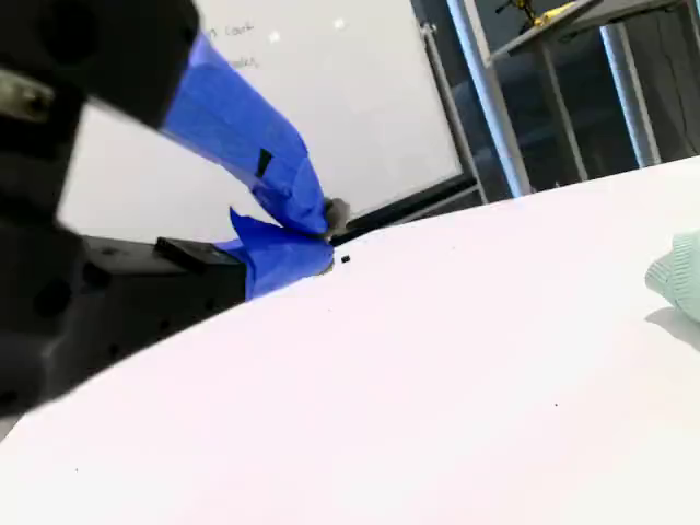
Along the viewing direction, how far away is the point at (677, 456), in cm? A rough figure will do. ~10 centimeters
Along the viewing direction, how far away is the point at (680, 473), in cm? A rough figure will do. ~10 centimeters
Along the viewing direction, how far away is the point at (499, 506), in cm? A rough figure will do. ~11 centimeters
